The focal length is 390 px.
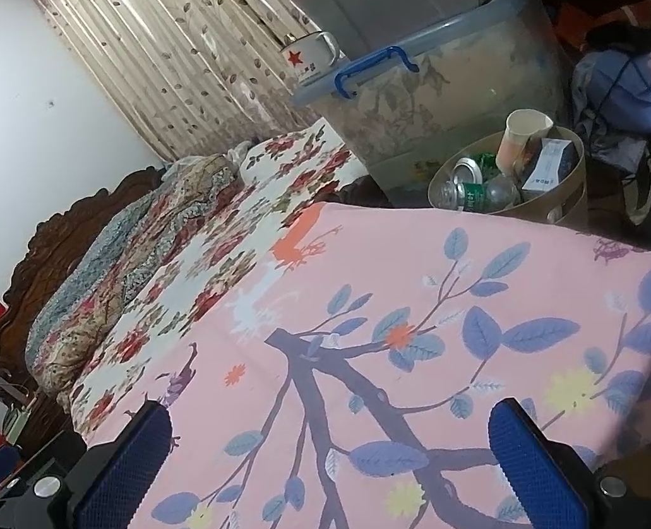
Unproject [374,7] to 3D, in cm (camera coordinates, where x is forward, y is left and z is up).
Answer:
(57.0, -8.3, 45.3)

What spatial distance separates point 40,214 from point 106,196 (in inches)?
18.76

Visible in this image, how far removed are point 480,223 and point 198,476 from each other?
362 mm

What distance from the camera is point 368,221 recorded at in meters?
0.513

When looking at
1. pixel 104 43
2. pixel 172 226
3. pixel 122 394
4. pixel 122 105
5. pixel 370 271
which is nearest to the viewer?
pixel 370 271

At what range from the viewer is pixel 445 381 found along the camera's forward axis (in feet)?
0.822

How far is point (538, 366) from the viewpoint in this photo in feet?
0.704

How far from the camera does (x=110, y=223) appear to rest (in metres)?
2.159

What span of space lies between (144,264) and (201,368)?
4.025 ft

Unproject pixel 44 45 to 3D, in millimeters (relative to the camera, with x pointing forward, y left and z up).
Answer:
(1921, 2002, 1639)

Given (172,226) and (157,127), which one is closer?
(172,226)

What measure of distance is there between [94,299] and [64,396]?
1.766ft

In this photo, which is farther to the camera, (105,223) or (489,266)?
(105,223)

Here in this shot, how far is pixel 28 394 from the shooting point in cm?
172.2

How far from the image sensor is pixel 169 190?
80.55 inches

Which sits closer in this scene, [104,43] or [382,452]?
[382,452]

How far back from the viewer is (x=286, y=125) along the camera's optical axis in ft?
5.811

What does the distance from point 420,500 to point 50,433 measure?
213.8cm

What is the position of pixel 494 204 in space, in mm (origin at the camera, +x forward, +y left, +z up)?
(443, -205, 77)

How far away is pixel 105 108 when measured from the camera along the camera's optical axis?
2278mm

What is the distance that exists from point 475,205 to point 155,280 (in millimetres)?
1355

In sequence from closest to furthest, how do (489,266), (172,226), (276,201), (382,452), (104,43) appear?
(382,452) < (489,266) < (276,201) < (172,226) < (104,43)

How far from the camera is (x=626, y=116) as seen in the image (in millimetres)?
551
